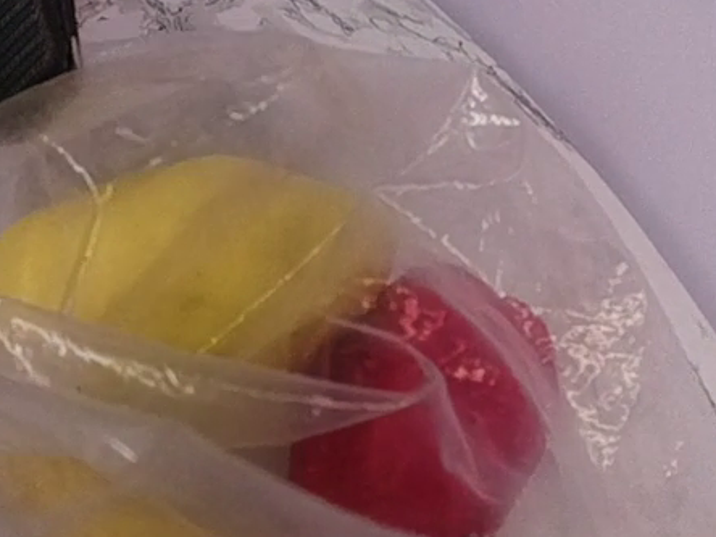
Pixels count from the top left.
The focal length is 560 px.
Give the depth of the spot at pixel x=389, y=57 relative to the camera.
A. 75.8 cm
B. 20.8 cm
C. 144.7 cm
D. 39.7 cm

D. 39.7 cm

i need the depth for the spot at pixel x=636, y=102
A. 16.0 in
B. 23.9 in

A. 16.0 in

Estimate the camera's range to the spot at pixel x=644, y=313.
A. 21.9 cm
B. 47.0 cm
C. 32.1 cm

C. 32.1 cm

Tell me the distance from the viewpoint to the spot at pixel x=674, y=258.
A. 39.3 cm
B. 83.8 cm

A. 39.3 cm

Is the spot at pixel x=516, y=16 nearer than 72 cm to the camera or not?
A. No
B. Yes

B. Yes

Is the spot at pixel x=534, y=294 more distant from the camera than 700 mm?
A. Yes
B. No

B. No

